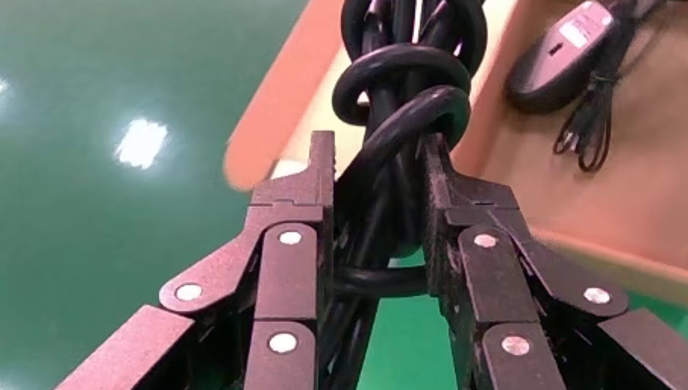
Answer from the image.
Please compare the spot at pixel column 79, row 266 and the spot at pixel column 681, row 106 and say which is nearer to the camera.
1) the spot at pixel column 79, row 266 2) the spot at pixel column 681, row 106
2
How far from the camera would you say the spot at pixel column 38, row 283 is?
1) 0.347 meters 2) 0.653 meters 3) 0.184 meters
2
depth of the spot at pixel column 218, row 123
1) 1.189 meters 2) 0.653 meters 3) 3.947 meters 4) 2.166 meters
2
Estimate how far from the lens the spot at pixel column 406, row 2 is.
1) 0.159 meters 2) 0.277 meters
1
